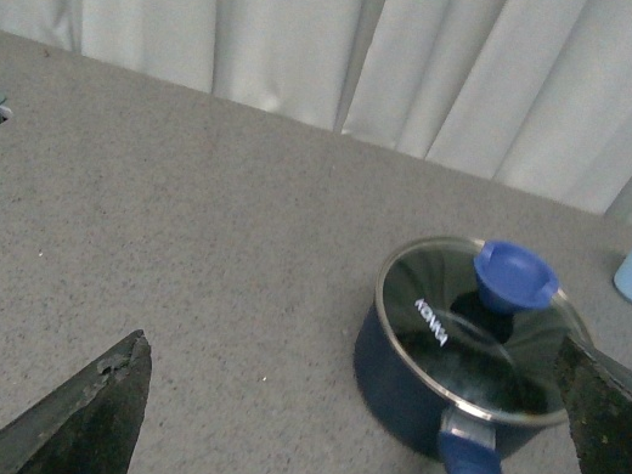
From the camera, how far is the pot located at 395,383?
=> 32.8 cm
Measure the straight-line distance from pixel 54,336 to the pot located at 395,383.
=> 25.6 cm
Identify the one closer to the camera: pixel 54,336 or pixel 585,215.
=> pixel 54,336
Which is nearer in depth, pixel 186,266 or pixel 136,435?
=> pixel 136,435
Estimate the distance from the camera to pixel 152,141.
=> 58.1 cm
Checking: how far is pixel 84,321 from pixel 585,215?
=> 64.0 cm
I want the one farther from the camera, pixel 580,37 or pixel 84,321.
=> pixel 580,37
